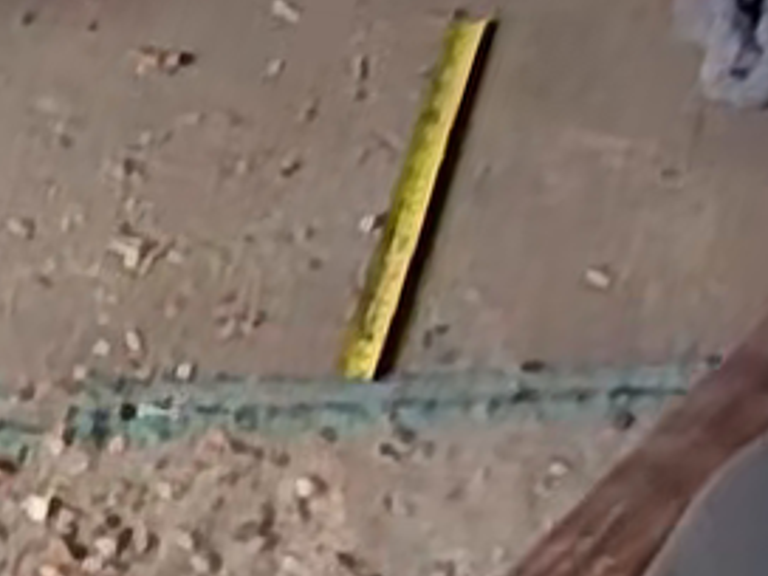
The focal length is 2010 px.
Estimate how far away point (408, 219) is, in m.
1.116
